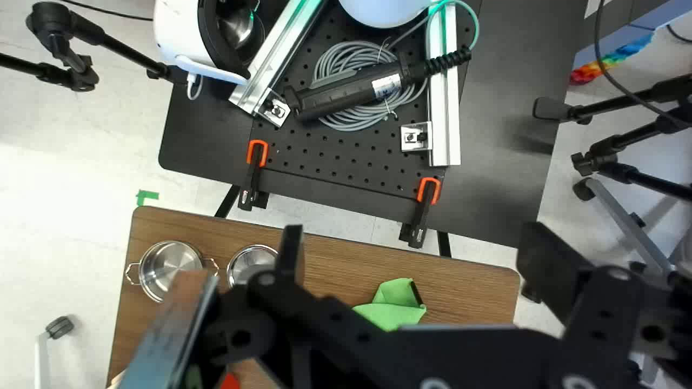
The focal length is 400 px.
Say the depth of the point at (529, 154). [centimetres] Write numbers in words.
sixty-three centimetres
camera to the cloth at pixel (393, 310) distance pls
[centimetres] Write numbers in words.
fifty-nine centimetres
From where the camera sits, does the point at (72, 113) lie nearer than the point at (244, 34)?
no
